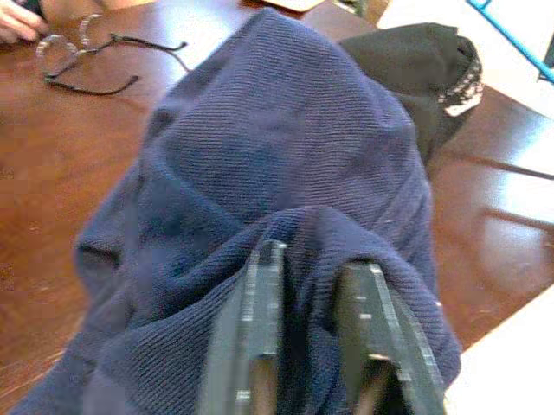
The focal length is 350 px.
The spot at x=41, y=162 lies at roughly 33.8cm from the camera.
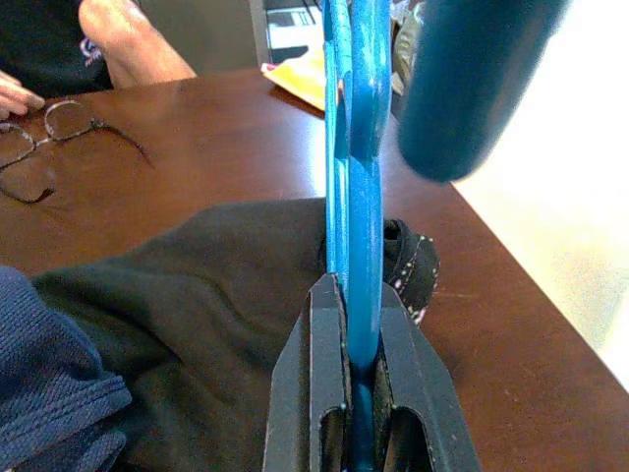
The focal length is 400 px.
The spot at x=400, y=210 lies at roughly 33.1cm from the camera.
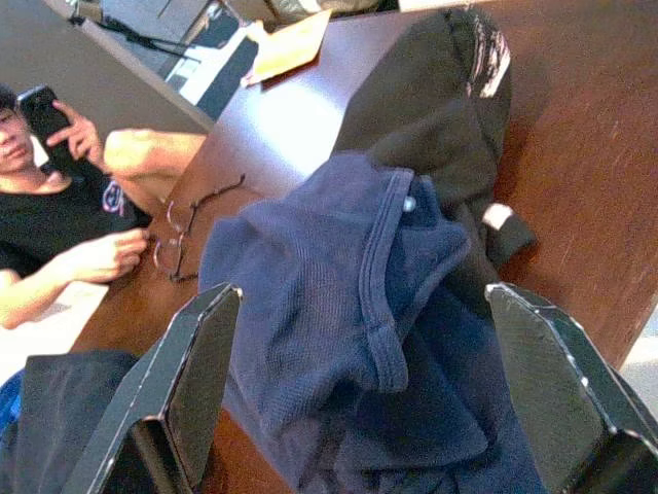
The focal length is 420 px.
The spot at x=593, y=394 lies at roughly 6.7cm from the camera.
